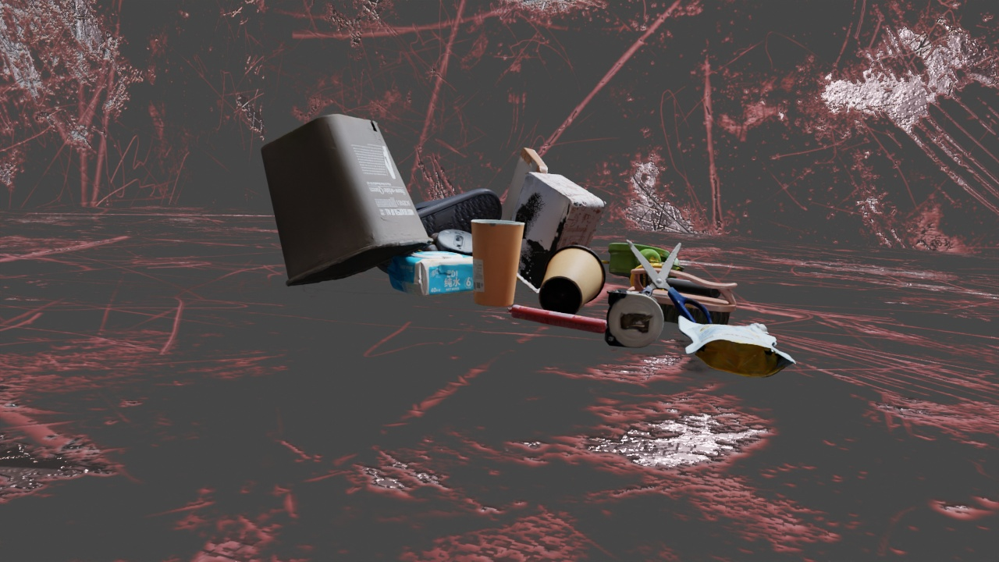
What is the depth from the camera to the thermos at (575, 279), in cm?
103.0
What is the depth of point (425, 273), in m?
1.103
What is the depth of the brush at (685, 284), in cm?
97.9
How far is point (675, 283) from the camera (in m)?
1.257
